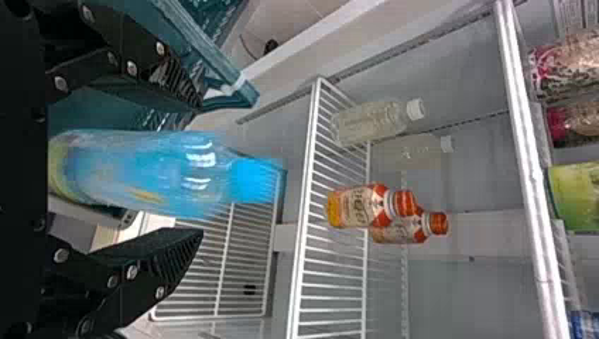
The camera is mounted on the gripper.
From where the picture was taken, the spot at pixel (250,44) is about 1482 millimetres away.
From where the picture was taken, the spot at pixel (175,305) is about 724 millimetres away.
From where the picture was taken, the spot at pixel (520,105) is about 296 millimetres away.
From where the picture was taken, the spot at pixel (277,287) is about 937 millimetres away.
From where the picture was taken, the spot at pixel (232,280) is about 848 millimetres away.
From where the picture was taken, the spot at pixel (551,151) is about 433 millimetres away.
